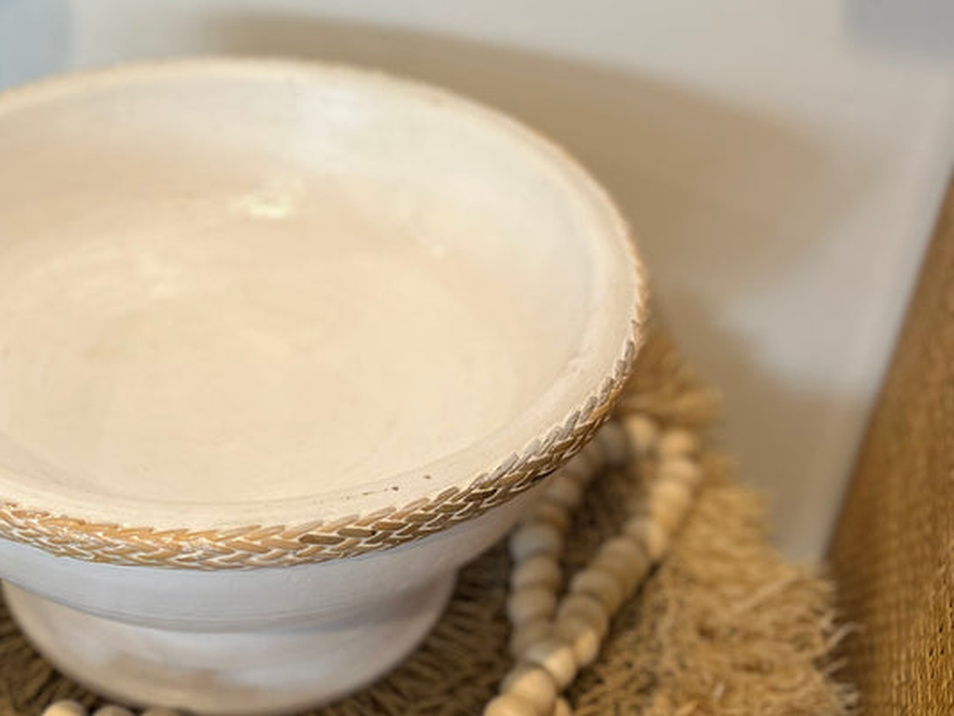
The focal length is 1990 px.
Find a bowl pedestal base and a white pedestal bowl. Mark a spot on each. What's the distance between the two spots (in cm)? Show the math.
Bowl pedestal base: at (231, 654), depth ≈ 69.5 cm
White pedestal bowl: at (220, 358), depth ≈ 74.8 cm
Difference across the image ≈ 10.3 cm
Depth difference = 74.8 − 69.5 = 5.3 cm
Straight-line distance = √(difference across the image² + depth difference²) = √(10.3² + 5.3²) = 11.6 cm
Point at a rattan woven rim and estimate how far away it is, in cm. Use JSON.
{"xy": [211, 538], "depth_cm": 58.5}
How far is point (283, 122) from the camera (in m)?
0.82
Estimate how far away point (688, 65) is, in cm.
84.2
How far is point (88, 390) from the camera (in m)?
0.73
